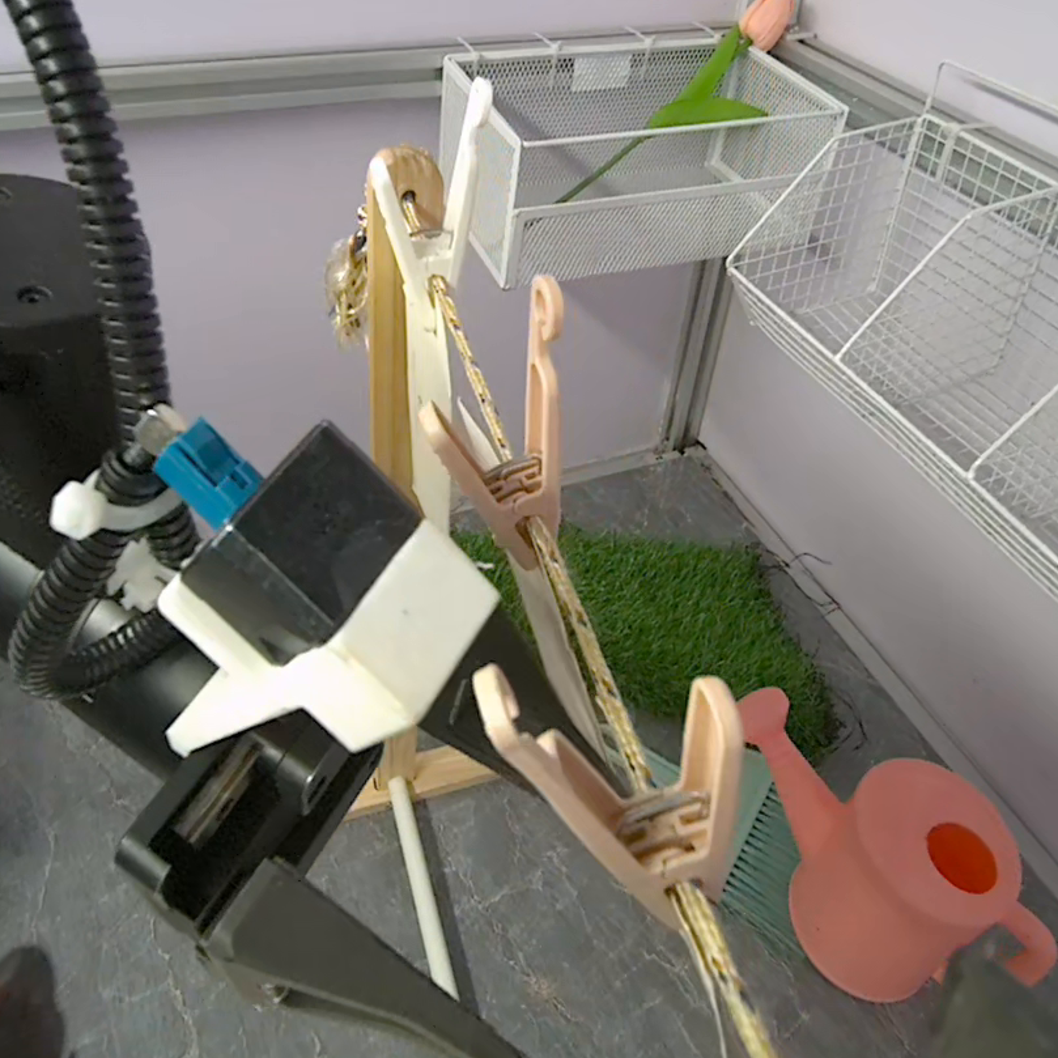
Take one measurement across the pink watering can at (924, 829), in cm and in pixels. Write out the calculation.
True size ≈ 11.7 cm
Edge pixels: (799, 862), (996, 811)
Size in the image = √((996 − 799)² + (862 − 811)²) = 203 px
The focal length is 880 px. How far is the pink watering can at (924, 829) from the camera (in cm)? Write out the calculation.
Depth = focal length × true size ÷ size in the image = 880 × 11.7 ÷ 203 = 50.7 cm
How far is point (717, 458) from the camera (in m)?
0.960
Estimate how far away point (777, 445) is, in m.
0.860
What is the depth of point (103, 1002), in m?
0.540
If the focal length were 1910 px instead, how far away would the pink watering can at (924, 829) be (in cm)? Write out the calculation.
Depth = focal length × true size ÷ size in the image = 1910 × 11.7 ÷ 203 = 110.1 cm
